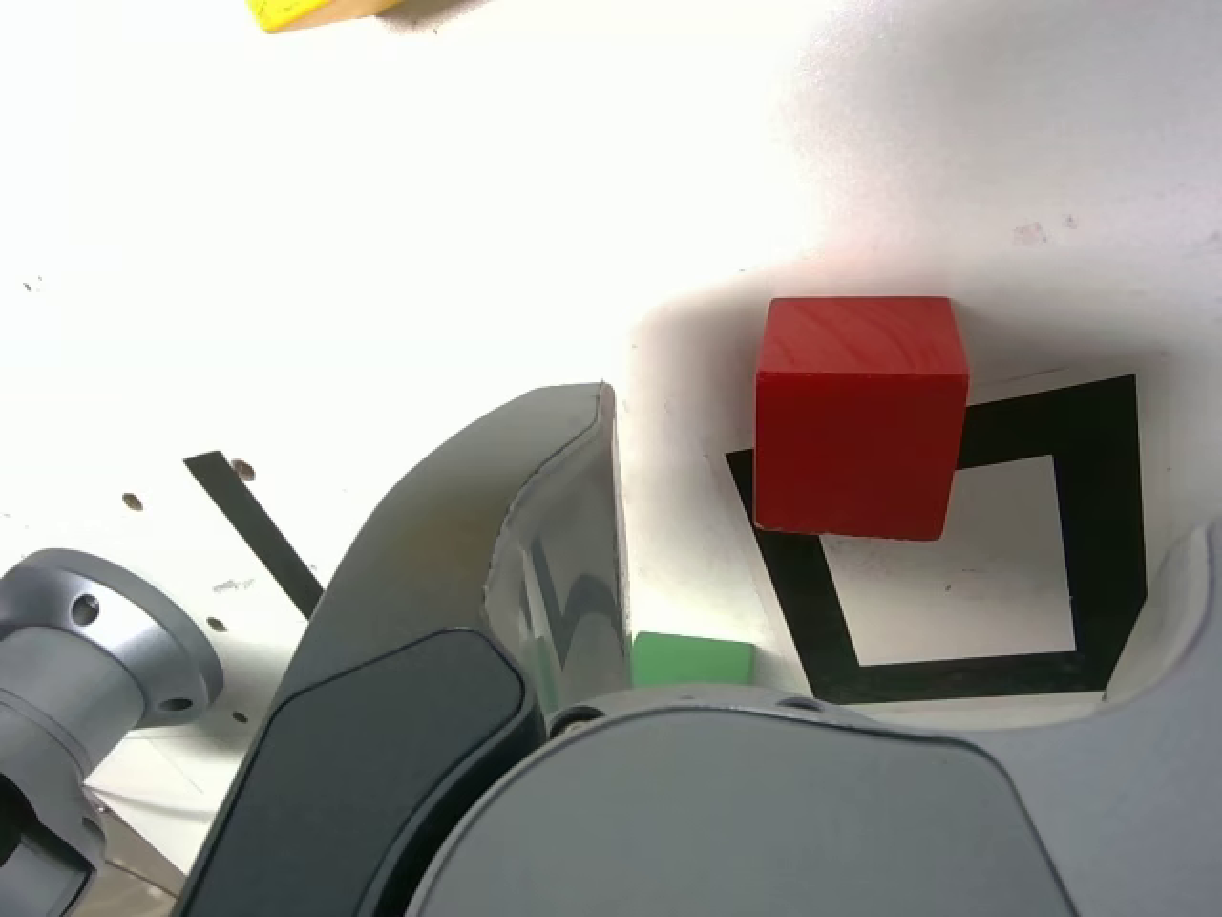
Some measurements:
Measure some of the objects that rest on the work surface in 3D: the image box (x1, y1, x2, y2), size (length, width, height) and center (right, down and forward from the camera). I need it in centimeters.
red wooden cube: [754, 298, 968, 541]; [4.1, 4.0, 3.9]; [5.5, -1.2, 16.9] cm

